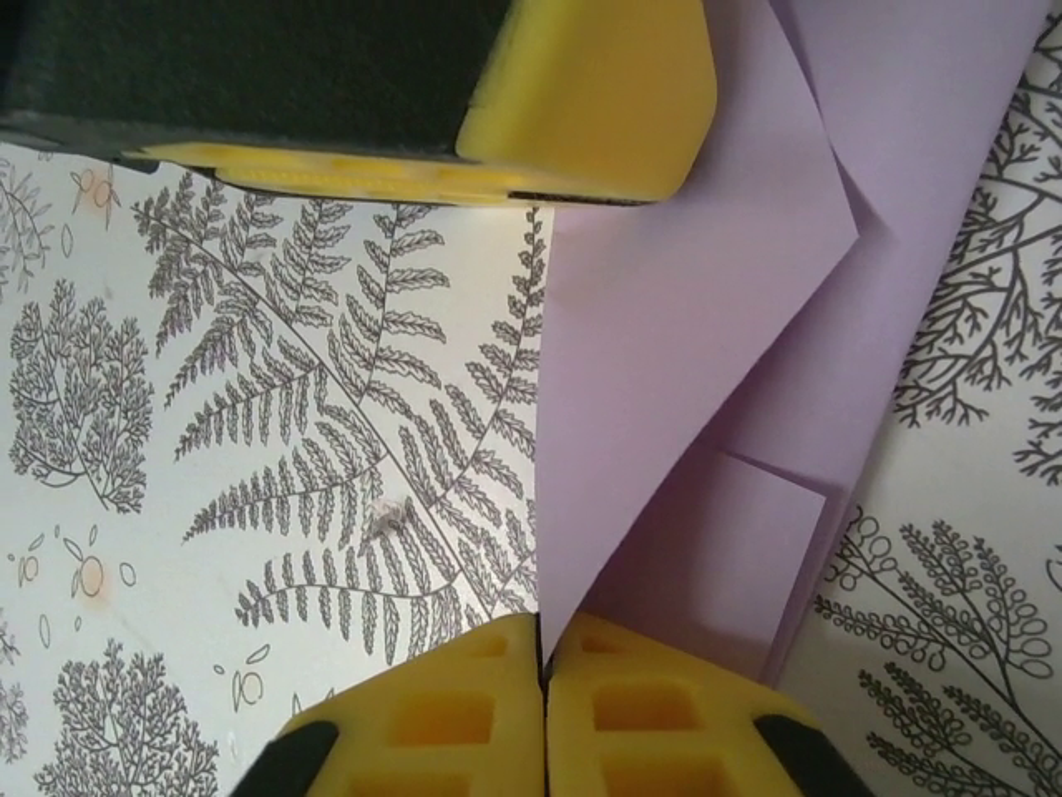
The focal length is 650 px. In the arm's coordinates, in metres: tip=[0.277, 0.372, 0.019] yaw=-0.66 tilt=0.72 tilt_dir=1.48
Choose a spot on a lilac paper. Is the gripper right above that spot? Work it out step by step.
Lilac paper: at (669, 298)
Where the gripper would land: (560, 636)
Gap right in the image ≈ 0.021 m
Gap up in the image ≈ 0.048 m
Image right, in the arm's axes = (cos(yaw), sin(yaw)) = (cos(-0.66), sin(-0.66)) = (0.790, -0.613)
Image up, in the arm's axes = (-sin(yaw), cos(yaw)) = (0.613, 0.790)
Move = gap right × image right + gap up × image up = 0.021 × (0.790, -0.613) + 0.048 × (0.613, 0.790) = (0.046, 0.025) m
New position = tip + move = (0.277, 0.372) + (0.046, 0.025) = (0.323, 0.397) m
Distance to move = √(0.046² + 0.025²) = 0.052 m
Lined up (within 0.02 m)? 0.052 ≥ 0.02, so no
